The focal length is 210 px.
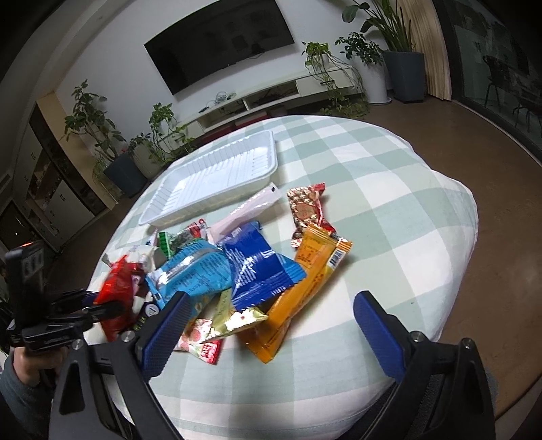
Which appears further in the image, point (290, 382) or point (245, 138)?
point (245, 138)

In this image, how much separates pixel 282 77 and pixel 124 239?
1939 mm

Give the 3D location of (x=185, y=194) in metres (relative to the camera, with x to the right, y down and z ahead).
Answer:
(-0.174, -0.082, 0.392)

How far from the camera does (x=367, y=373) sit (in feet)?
0.352

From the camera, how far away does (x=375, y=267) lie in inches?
6.32

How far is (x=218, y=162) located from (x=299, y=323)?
388 mm

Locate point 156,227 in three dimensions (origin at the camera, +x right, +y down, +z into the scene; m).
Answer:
(-0.212, -0.015, 0.344)

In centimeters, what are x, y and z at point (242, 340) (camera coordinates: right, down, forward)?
(-2.3, 8.6, 15.4)

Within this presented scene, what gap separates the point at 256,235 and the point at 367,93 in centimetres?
202.9

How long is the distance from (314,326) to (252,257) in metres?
0.073

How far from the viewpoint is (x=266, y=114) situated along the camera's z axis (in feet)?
5.802

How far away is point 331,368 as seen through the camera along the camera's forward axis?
120 millimetres

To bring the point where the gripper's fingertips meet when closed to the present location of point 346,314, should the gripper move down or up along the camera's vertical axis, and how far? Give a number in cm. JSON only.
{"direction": "down", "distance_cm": 2.5}

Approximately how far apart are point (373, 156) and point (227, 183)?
0.244m

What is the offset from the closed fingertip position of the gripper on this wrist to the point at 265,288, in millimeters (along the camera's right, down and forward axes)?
(-5, 2, 18)

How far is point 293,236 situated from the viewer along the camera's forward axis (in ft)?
0.682

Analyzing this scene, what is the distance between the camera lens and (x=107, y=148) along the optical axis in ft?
5.773

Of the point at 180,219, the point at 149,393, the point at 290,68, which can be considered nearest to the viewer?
the point at 149,393

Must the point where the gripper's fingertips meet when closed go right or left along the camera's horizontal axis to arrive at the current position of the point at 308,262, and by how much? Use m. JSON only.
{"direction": "right", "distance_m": 0.028}

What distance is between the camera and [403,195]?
7.69 inches

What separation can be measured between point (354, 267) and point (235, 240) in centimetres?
11.0

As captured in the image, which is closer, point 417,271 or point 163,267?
point 417,271

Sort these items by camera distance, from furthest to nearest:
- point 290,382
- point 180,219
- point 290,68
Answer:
point 290,68
point 180,219
point 290,382

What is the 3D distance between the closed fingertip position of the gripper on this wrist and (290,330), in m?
0.048

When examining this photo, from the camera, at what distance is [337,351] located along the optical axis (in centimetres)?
12.8

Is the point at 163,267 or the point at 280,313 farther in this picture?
the point at 163,267

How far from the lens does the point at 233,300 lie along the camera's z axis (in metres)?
0.144
